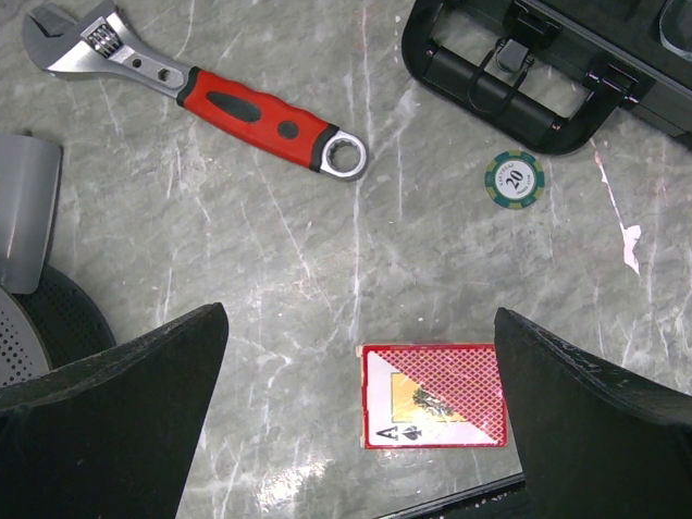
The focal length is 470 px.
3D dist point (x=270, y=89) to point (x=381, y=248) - 13.6 centimetres
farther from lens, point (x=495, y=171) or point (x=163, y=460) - point (x=495, y=171)
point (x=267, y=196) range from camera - 32.8 centimetres
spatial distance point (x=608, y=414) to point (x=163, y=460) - 9.5 centimetres
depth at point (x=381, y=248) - 31.9 centimetres
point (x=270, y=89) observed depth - 33.2 centimetres
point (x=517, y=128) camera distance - 29.9 centimetres
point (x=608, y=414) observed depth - 7.3 centimetres
